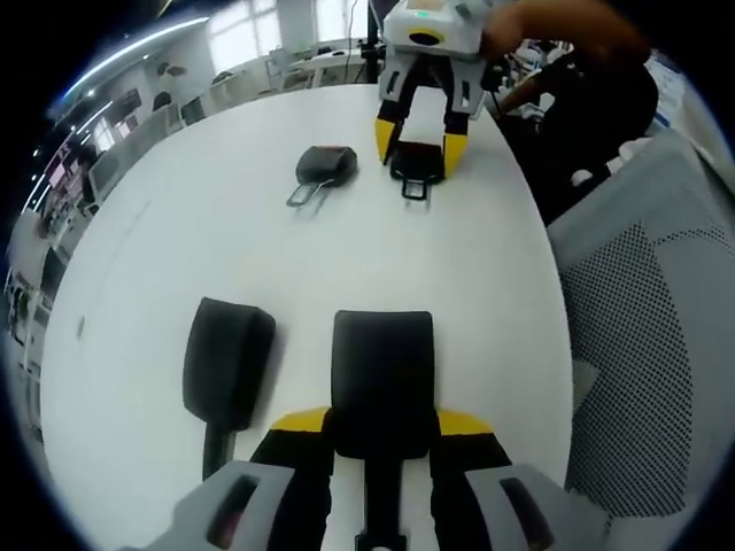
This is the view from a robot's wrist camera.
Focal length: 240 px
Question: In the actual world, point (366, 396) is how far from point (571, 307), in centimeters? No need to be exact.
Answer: 20

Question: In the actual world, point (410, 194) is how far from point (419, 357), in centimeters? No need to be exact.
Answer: 15

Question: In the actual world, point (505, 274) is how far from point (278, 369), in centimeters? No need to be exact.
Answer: 17

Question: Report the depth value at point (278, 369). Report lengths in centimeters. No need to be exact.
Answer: 14

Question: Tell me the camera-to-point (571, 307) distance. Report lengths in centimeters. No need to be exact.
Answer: 17

